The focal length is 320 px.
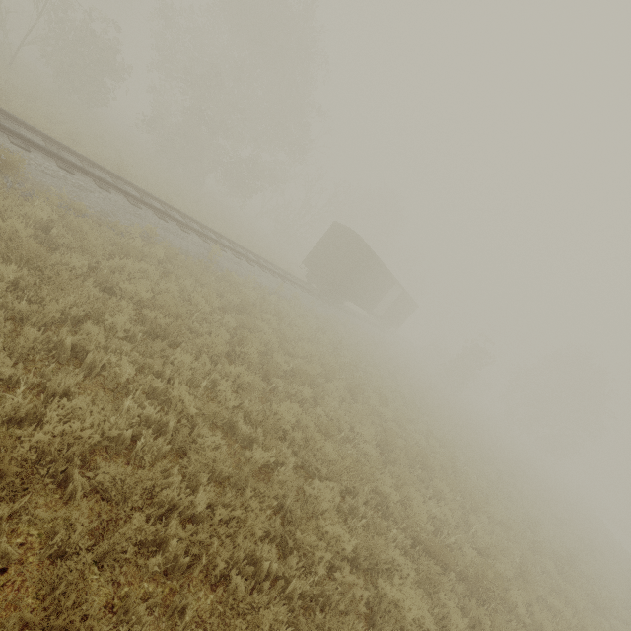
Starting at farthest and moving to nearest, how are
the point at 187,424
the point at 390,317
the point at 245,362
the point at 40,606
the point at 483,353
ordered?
the point at 483,353, the point at 390,317, the point at 245,362, the point at 187,424, the point at 40,606

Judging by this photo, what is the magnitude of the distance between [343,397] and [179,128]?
26.4 m

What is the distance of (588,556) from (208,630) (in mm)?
19180

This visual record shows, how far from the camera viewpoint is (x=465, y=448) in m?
15.8

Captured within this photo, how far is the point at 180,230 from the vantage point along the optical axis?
38.8ft

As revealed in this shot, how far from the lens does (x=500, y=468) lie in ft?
57.6

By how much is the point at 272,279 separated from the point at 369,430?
9898 mm

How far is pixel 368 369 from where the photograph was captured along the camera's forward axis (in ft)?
52.7

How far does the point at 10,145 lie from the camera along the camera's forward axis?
7.55m

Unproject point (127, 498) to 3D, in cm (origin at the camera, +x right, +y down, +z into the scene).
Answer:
(-201, 196, 338)

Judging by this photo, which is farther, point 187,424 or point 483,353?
point 483,353

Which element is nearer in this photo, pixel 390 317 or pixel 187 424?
pixel 187 424

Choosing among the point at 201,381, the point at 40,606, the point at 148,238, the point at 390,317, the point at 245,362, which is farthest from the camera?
the point at 390,317

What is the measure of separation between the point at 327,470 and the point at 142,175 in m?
18.7

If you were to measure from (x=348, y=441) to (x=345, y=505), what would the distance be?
3.00m

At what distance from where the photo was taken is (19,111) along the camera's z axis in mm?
11508

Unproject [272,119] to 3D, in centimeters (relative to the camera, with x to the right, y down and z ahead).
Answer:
(-379, -1729, 2788)

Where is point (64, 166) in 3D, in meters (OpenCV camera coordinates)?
(-6.95, -4.14, 8.74)

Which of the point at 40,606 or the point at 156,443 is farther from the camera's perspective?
the point at 156,443

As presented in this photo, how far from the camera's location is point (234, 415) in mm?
5547

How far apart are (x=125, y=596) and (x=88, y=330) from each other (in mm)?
3378
